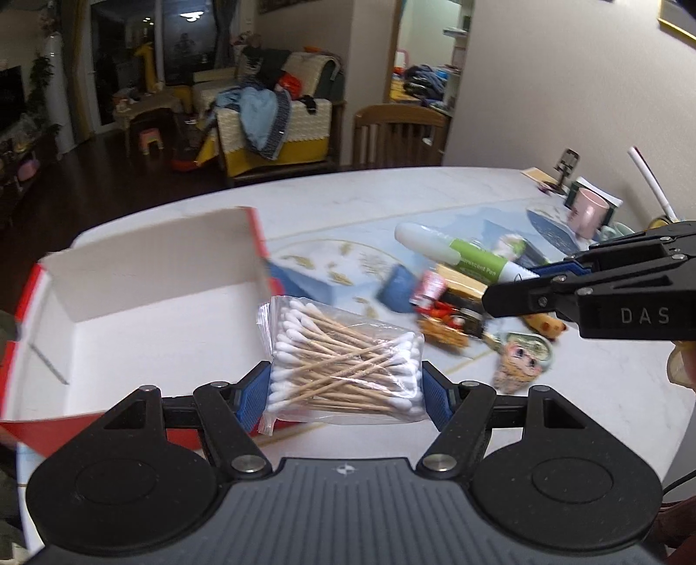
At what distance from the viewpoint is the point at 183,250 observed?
1.130 ft

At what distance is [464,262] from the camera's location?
0.172m

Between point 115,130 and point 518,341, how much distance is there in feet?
16.135

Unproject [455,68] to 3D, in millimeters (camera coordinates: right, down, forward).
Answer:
(1085, -2174, 2536)

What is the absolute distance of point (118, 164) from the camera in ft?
7.815

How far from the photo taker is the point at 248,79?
190.0cm

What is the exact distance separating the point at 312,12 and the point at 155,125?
1.968 m

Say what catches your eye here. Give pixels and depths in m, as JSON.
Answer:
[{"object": "round marble table", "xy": [391, 199], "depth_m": 0.603}, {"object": "open red cardboard box", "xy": [143, 283], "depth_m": 0.345}]

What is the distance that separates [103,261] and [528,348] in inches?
20.45

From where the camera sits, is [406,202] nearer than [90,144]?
Yes

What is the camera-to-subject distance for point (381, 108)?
3.575 feet

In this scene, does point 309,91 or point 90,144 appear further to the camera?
point 90,144

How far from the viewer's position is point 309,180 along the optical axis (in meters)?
0.633

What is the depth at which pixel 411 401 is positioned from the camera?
133mm

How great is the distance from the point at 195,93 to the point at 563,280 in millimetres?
4248

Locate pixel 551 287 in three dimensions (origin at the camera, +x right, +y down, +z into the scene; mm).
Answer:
(86, -1, 117)

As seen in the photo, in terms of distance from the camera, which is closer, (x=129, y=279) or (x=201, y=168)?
(x=129, y=279)

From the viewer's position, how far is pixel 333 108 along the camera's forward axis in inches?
73.85
